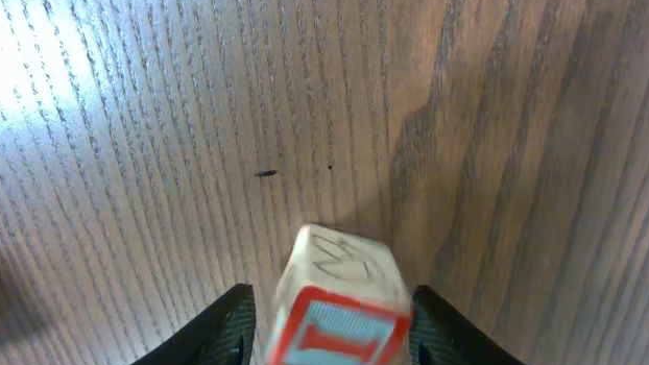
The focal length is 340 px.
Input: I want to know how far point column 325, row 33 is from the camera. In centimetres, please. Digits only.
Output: 8.7
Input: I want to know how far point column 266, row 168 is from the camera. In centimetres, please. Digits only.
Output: 10.0
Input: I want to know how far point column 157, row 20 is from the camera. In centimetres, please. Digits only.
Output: 8.4
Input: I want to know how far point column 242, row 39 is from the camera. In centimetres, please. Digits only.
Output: 8.7
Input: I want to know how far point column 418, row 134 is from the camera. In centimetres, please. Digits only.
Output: 9.8
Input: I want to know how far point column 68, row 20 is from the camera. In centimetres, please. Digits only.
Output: 8.3
